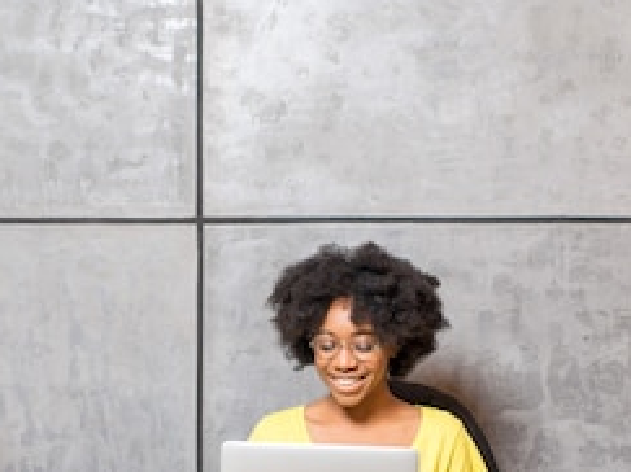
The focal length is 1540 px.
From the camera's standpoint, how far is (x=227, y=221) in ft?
13.3

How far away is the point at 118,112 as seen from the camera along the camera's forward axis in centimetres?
409

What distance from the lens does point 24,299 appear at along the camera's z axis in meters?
4.08

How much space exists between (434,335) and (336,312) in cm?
56

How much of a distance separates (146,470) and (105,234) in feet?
2.07

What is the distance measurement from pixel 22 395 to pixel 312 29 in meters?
1.23

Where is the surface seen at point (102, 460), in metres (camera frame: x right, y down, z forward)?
(-0.56, 0.59, 4.06)

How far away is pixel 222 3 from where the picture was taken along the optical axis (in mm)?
4081

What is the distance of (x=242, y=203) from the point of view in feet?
13.3

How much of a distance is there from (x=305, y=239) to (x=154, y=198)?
1.35ft

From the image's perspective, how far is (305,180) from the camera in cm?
404

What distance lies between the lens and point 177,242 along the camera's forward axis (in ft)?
13.3

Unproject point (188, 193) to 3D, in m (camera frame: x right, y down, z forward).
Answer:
(-0.33, -0.11, 4.06)

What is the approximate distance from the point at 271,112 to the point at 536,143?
2.28ft

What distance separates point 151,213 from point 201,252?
17 cm

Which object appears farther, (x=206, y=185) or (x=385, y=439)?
(x=206, y=185)

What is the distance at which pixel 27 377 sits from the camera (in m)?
4.07

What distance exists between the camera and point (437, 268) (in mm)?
4002

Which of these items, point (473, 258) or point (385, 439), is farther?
point (473, 258)

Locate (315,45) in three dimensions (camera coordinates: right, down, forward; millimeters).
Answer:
(1, -495, 4056)
